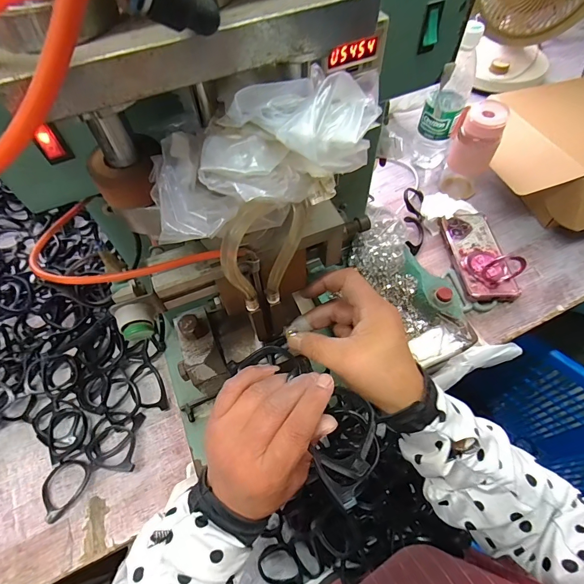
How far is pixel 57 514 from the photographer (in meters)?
0.408

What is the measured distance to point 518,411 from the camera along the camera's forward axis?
42.41 inches

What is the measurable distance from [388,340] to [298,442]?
94 mm

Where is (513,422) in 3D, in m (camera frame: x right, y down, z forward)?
(0.691, 0.407, 1.119)

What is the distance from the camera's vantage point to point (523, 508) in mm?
271

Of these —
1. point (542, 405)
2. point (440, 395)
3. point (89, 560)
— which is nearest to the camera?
point (440, 395)

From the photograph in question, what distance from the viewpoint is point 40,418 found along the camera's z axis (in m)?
0.459

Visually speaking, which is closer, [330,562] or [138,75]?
[138,75]

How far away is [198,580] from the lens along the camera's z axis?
243 millimetres

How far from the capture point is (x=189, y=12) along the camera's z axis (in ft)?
0.317

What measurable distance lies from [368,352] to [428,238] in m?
0.416

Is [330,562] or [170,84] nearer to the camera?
[170,84]

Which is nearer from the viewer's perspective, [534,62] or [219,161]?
[219,161]

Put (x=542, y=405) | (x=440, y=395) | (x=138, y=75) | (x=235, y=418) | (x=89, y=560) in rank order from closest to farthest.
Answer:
(x=138, y=75)
(x=235, y=418)
(x=440, y=395)
(x=89, y=560)
(x=542, y=405)

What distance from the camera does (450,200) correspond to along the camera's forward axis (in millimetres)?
629

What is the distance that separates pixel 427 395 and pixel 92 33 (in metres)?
0.267

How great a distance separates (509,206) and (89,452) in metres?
0.736

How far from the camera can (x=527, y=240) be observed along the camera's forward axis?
1.990 feet

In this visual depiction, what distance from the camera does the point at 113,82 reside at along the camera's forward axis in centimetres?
11.3

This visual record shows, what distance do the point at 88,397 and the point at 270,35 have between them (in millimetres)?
485

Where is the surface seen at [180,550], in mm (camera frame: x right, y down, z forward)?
(-76, 176, 244)

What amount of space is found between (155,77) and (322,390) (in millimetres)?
190

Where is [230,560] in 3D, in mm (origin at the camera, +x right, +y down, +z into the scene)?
(-44, 191, 255)
